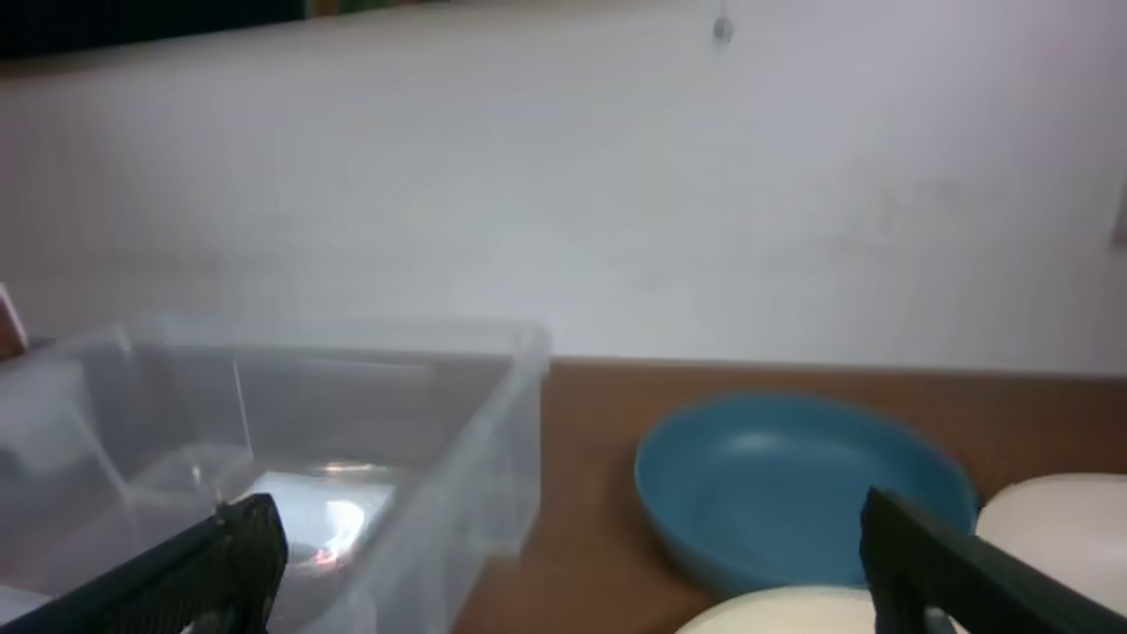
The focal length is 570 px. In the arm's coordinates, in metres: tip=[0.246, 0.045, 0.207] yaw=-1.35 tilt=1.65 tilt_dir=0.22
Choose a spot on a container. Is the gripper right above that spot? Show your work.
Container: pixel (365, 420)
Going straight down, the gripper lands: below the image
Error right in the image ≈ -0.172 m
Error up in the image ≈ 0.322 m
Image right, in the arm's axes = (cos(yaw), sin(yaw)) = (cos(-1.35), sin(-1.35)) = (0.219, -0.976)
Image up, in the arm's axes = (-sin(yaw), cos(yaw)) = (0.976, 0.219)
Move = error right × image right + error up × image up = -0.172 × (0.219, -0.976) + 0.322 × (0.976, 0.219) = (0.277, 0.238) m
Goal = tip + move = (0.246, 0.045) + (0.277, 0.238) = (0.523, 0.283) m
Distance to move = √(0.277² + 0.238²) = 0.365 m
Lined up (within 0.02 m)? 0.365 ≥ 0.02, so no
